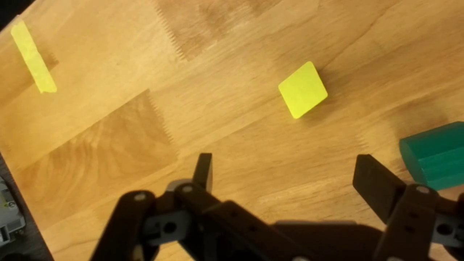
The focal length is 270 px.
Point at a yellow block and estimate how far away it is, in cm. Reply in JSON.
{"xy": [303, 90], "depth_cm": 19.0}
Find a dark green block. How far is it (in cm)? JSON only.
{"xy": [436, 156], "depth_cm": 16.8}
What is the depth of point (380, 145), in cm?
21.1
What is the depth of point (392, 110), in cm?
20.5
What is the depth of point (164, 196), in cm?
11.8
